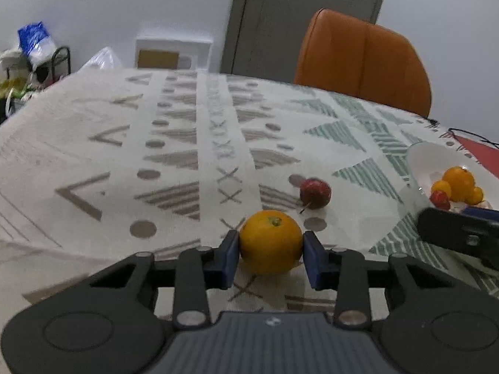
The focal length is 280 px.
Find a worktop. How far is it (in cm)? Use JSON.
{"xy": [90, 154], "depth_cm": 20.4}
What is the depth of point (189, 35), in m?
1.40
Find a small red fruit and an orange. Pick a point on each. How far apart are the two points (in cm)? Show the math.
Small red fruit: pixel (315, 193), depth ≈ 21.2 cm
Orange: pixel (270, 242), depth ≈ 13.7 cm
Gap across the image ≈ 3.9 cm
Depth gap = 21.2 − 13.7 = 7.5 cm
Total distance = √(gap across the image² + depth gap²) = √(3.9² + 7.5²) = 8.5 cm
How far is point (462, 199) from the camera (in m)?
0.27
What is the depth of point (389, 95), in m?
0.77
